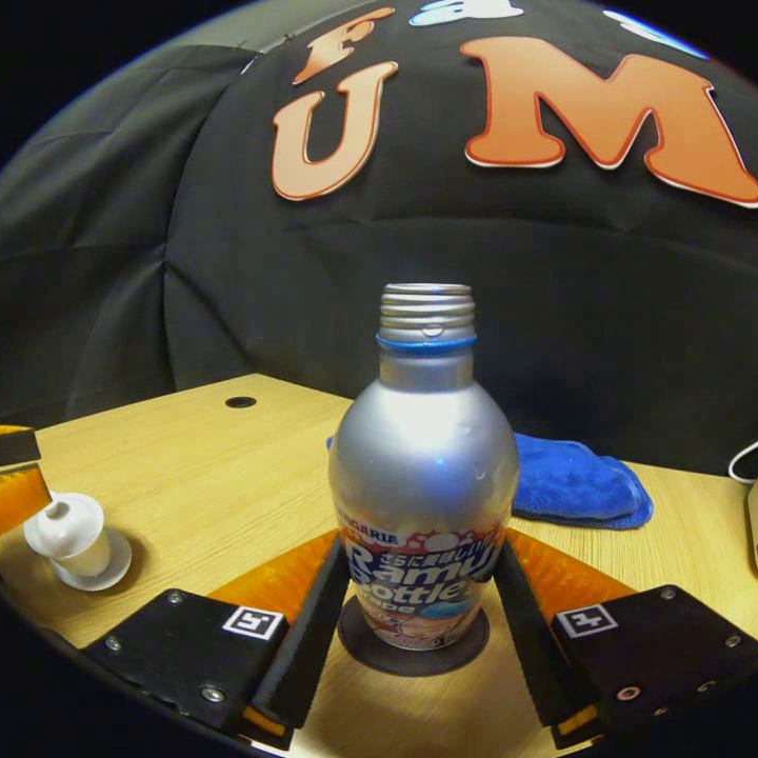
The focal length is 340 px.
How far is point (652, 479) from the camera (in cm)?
32.8
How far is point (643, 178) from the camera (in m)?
0.231
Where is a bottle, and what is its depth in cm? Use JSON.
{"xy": [421, 470], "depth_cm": 8.0}
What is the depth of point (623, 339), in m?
0.323
